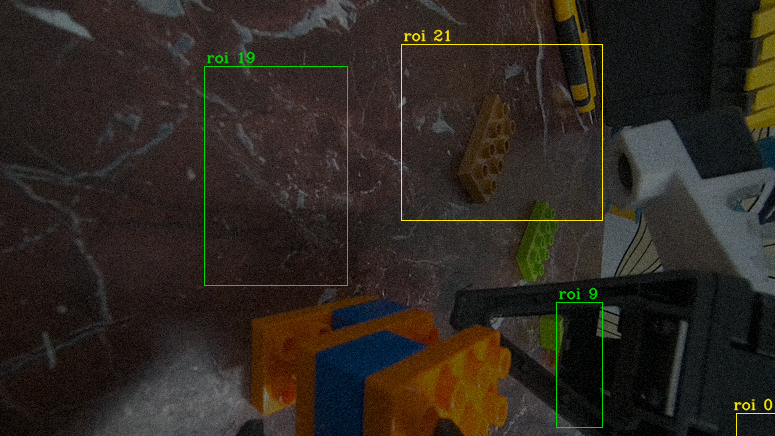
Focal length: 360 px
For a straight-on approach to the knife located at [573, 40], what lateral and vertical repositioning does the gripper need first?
right: 0.218 metres, then up: 0.087 metres
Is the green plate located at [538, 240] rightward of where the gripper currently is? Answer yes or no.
yes
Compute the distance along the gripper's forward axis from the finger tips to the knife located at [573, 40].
approx. 0.315 metres
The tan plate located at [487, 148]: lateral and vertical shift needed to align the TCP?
right: 0.093 metres, then up: 0.029 metres
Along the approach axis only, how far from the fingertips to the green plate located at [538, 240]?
approx. 0.210 metres
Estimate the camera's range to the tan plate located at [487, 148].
approx. 0.231 metres
